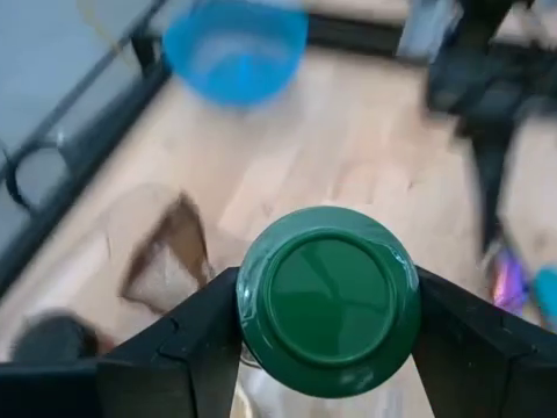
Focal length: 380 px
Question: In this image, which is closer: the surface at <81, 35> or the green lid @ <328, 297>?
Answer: the green lid @ <328, 297>

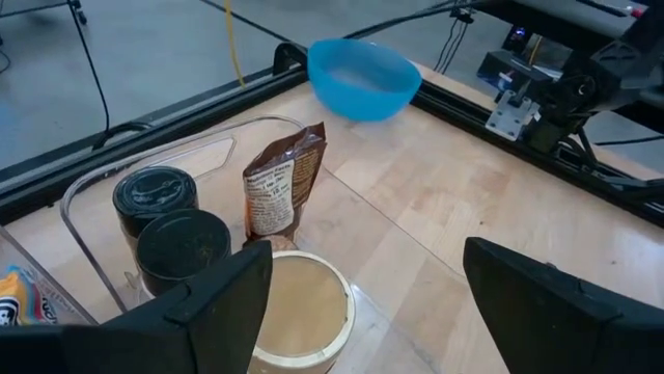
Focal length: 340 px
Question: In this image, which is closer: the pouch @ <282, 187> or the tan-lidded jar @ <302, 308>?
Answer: the tan-lidded jar

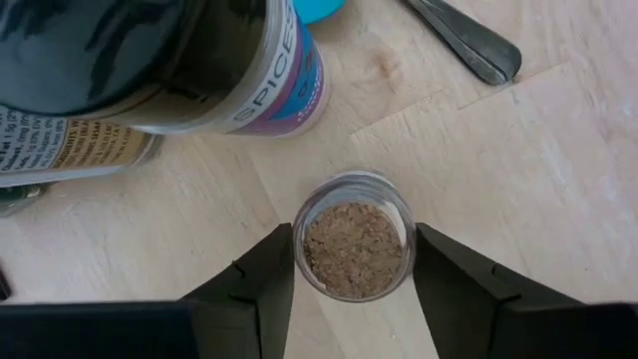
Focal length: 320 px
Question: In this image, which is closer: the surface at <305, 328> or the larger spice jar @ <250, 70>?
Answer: the larger spice jar @ <250, 70>

